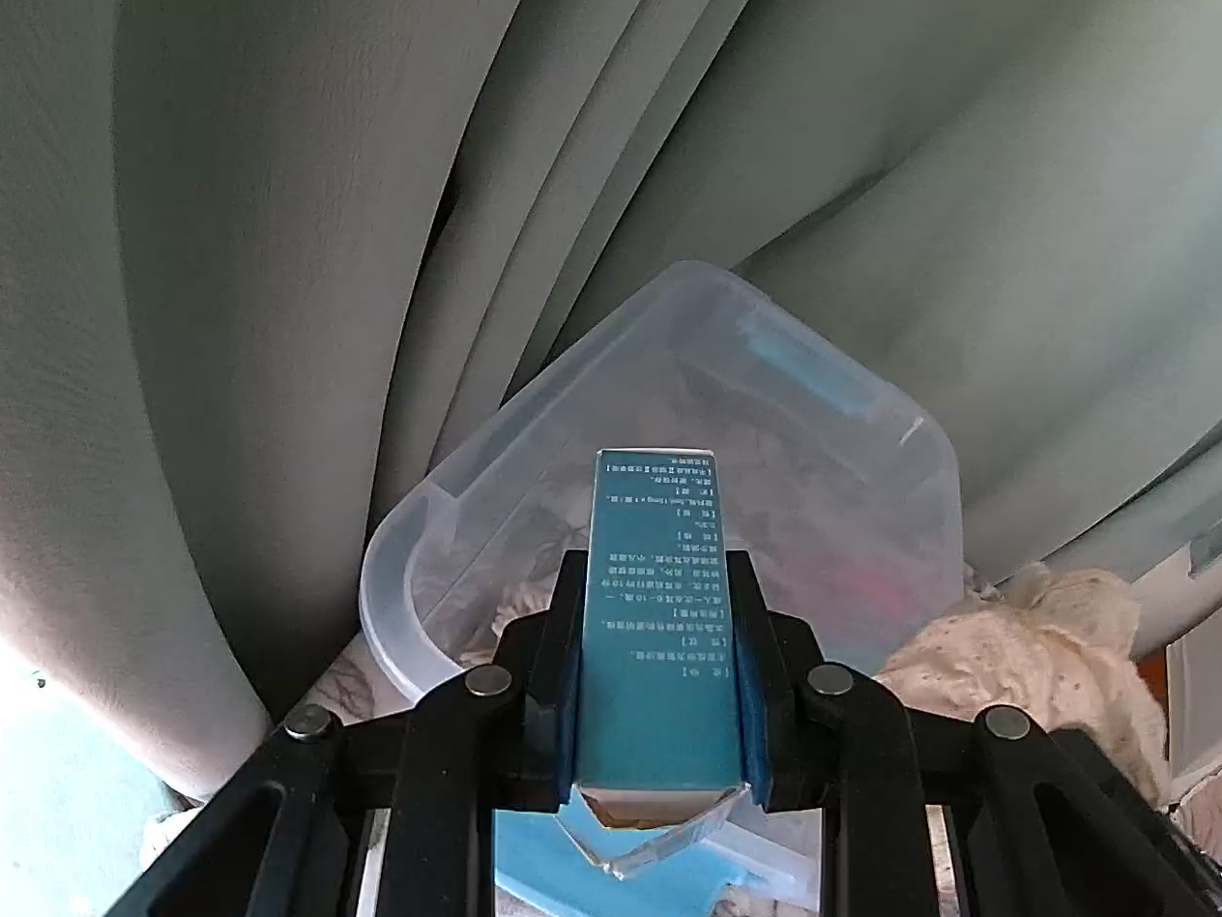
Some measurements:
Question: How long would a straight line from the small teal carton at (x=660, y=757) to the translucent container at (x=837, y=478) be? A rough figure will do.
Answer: It's about 34 centimetres.

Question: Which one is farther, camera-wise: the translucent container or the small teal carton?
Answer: It's the translucent container.

